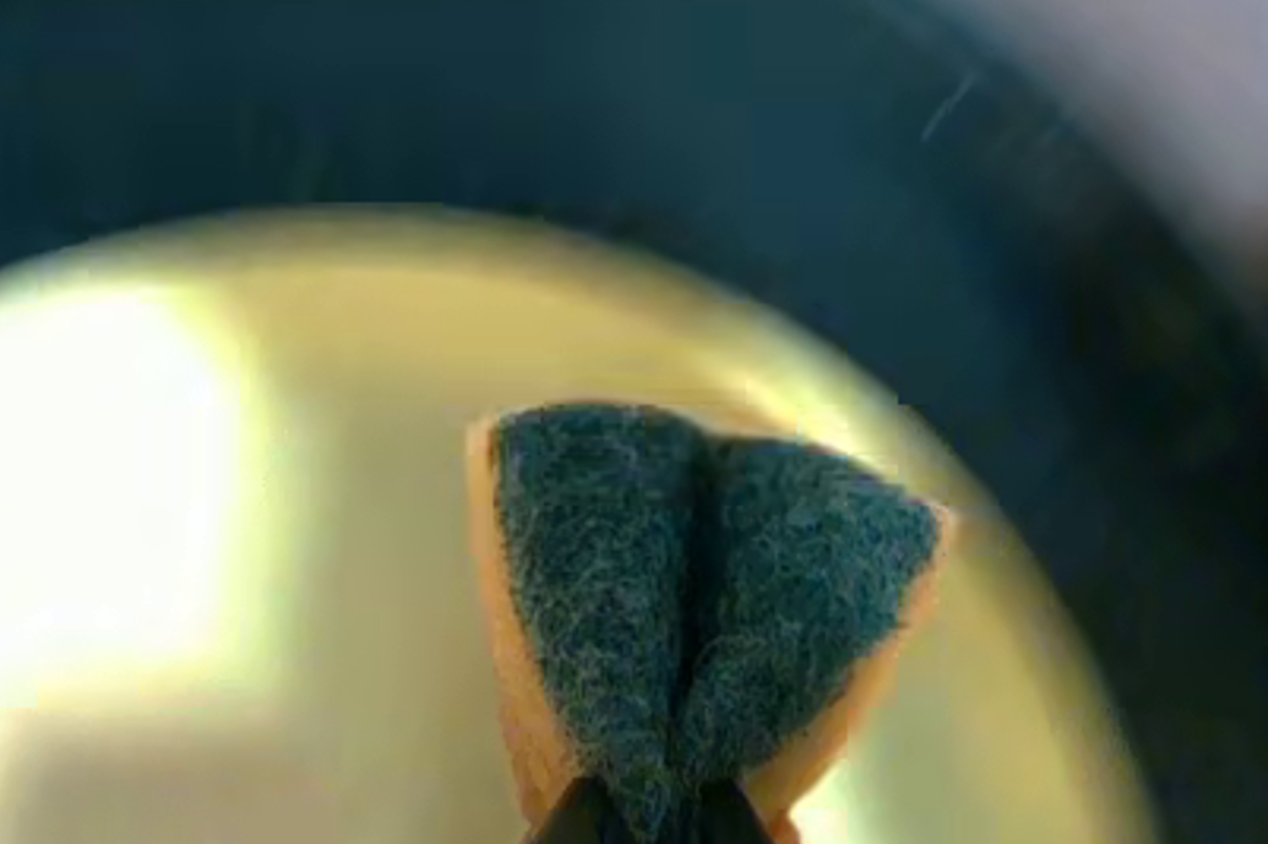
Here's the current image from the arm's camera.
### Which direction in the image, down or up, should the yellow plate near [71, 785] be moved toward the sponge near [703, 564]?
Up.

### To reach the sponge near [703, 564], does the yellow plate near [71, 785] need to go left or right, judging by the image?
Right.

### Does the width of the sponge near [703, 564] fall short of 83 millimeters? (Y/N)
Y.

